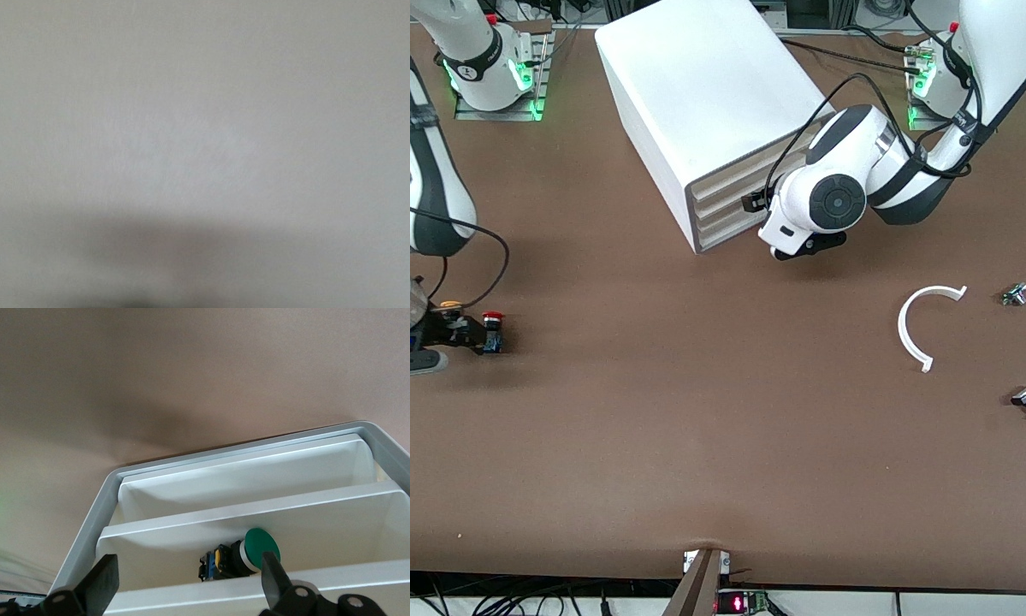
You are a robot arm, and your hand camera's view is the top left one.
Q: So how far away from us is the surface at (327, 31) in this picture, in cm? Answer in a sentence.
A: Seen from the camera, the surface at (327, 31) lies at a depth of 29.5 centimetres.
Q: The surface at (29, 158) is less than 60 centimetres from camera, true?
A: yes
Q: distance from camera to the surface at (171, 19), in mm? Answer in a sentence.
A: In camera coordinates, the surface at (171, 19) has a depth of 288 millimetres.
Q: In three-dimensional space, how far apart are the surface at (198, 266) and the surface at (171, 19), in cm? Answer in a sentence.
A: From the surface at (198, 266) to the surface at (171, 19) it is 17.8 centimetres.
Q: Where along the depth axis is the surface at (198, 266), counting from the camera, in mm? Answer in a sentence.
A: The surface at (198, 266) appears at a camera distance of 276 millimetres.
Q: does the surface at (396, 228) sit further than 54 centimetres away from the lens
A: no
